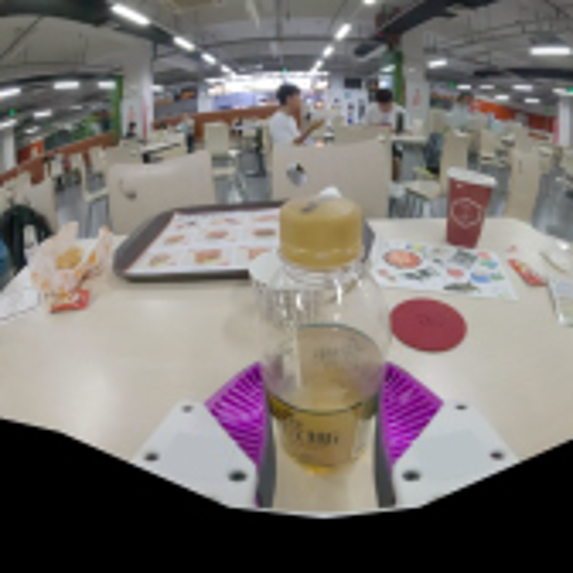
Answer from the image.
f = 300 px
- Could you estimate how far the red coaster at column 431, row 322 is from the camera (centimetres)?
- about 30.1 centimetres
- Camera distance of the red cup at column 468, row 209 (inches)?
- about 15.8 inches
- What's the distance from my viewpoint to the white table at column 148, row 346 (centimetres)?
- about 29.9 centimetres
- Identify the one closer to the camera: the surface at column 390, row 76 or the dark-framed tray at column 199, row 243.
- the dark-framed tray at column 199, row 243
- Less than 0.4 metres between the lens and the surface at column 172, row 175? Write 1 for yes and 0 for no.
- 0
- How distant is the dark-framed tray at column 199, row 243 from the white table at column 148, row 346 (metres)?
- about 0.241 metres
